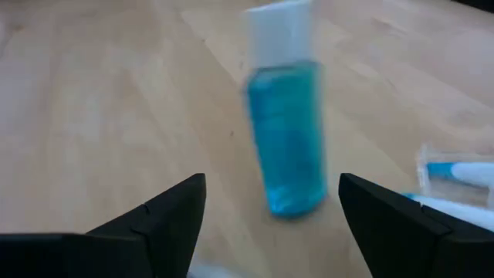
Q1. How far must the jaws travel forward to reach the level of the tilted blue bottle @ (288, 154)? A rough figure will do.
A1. 6 mm.

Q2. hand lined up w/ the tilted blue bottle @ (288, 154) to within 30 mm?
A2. Yes.

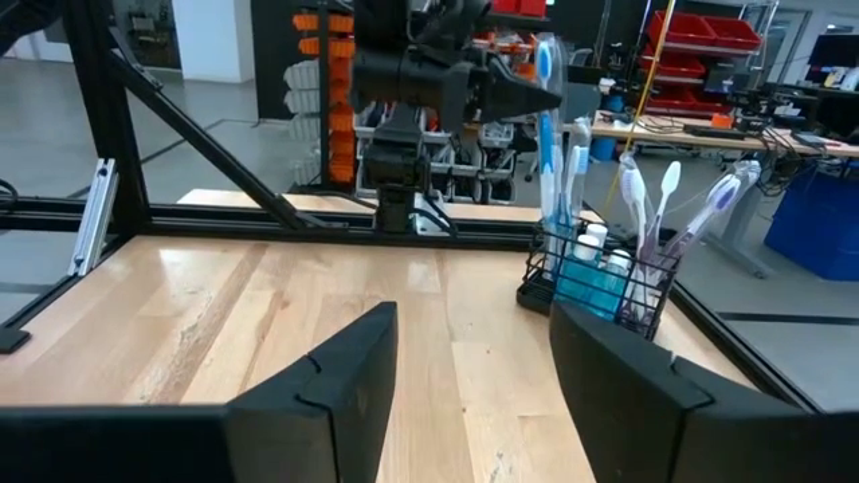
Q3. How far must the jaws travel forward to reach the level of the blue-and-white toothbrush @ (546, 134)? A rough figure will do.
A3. 352 mm.

